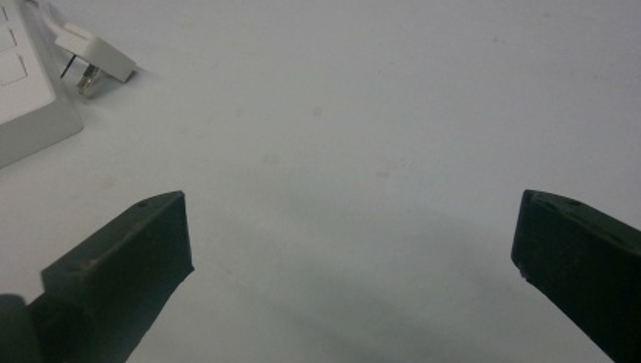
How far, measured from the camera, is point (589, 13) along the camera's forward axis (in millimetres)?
242

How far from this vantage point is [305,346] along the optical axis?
122 millimetres

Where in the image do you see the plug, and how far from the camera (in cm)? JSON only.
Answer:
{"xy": [92, 55], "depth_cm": 20.7}

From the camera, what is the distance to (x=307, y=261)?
0.14 m

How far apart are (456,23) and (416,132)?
0.12 m

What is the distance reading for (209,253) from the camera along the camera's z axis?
0.15 meters

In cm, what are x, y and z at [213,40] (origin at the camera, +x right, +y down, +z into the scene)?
(-8.5, -11.2, 26.3)

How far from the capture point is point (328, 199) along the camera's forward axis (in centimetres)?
16.1

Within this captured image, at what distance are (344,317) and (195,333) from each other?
5.8 centimetres

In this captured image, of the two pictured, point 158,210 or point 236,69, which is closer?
point 158,210

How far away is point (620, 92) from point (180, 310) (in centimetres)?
25.6

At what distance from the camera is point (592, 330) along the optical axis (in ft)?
0.23

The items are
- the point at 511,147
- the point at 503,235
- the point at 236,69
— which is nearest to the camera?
the point at 503,235

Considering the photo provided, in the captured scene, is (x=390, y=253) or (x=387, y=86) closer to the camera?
(x=390, y=253)

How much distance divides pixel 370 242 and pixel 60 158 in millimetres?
184

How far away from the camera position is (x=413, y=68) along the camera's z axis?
218mm

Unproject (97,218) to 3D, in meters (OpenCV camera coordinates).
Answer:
(-0.111, 0.018, 0.165)

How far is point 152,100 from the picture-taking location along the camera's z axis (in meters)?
0.22
